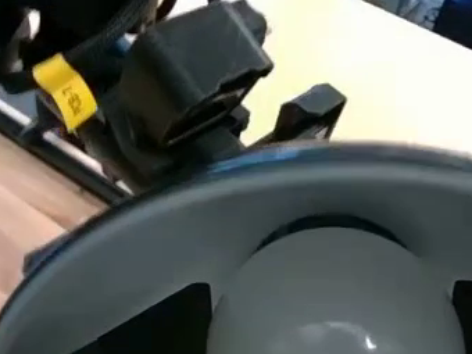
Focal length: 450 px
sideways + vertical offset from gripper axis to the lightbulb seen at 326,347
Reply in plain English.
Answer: Move 0.004 m left and 0.000 m down.
